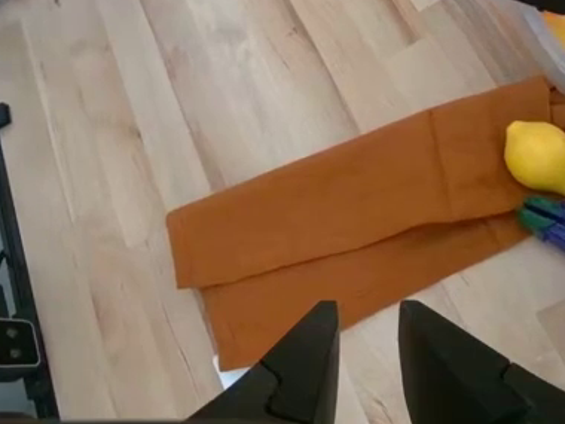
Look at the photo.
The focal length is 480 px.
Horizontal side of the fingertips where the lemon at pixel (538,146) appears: right
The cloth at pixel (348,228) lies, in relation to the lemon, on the left side of it in the image.
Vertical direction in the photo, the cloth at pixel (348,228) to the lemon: up.
